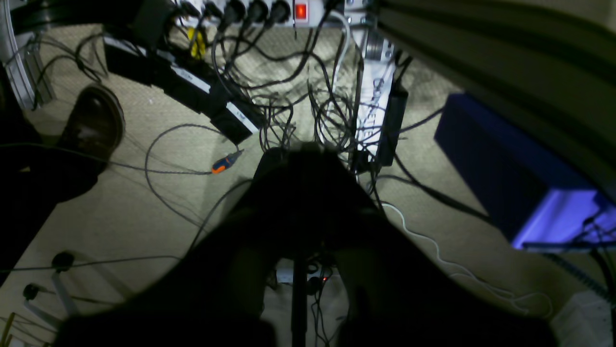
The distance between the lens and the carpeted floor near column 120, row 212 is 73 cm.
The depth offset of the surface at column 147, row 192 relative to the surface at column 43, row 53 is 17 cm.
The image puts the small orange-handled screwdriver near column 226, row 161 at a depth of 63 cm.
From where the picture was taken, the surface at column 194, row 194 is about 70 cm away.
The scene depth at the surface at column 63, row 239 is 82 cm.
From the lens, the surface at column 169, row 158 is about 64 cm away.
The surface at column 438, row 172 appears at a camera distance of 65 cm.
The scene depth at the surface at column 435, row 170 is 65 cm.
